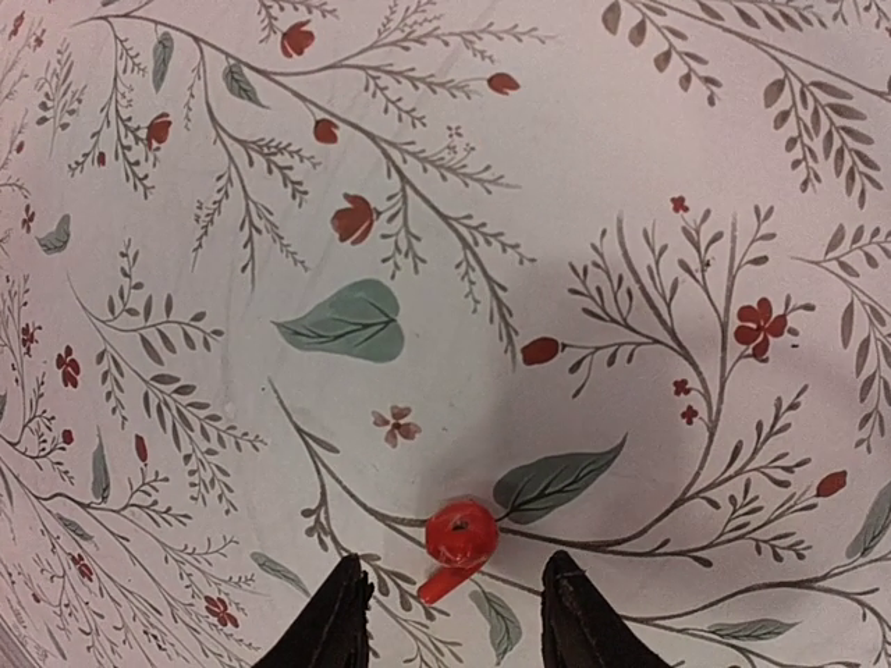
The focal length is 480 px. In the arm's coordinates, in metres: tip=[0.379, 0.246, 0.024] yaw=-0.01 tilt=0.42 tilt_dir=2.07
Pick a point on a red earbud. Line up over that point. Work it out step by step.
Red earbud: at (462, 532)
Spot straight below the gripper: (461, 555)
Gap right in the image ≈ 0.000 m
Gap up in the image ≈ 0.005 m
Image right, in the arm's axes = (cos(yaw), sin(yaw)) = (cos(-0.01), sin(-0.01)) = (1.000, -0.010)
Image up, in the arm's axes = (-sin(yaw), cos(yaw)) = (0.010, 1.000)
Move = gap right · image right + gap up · image up = 0.000 · (1.000, -0.010) + 0.005 · (0.010, 1.000) = (0.000, 0.005) m
New position = tip + move = (0.379, 0.246) + (0.000, 0.005) = (0.379, 0.251) m
Length of the move = √(0.000² + 0.005²) = 0.005 m
Lined up before the move (within 0.02 m)? 0.005 < 0.02, so yes
